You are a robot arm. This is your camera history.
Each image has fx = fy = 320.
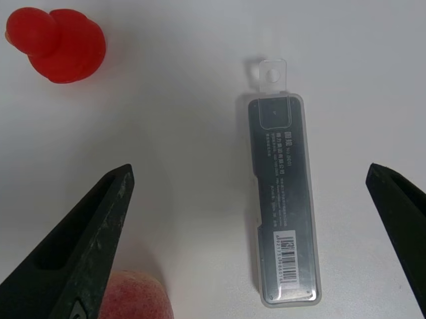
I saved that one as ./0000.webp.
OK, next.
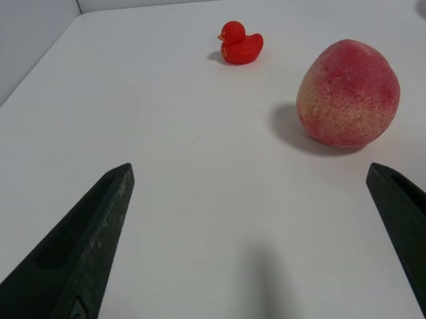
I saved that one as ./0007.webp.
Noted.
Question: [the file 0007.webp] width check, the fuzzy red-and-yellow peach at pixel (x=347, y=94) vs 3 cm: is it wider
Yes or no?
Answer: yes

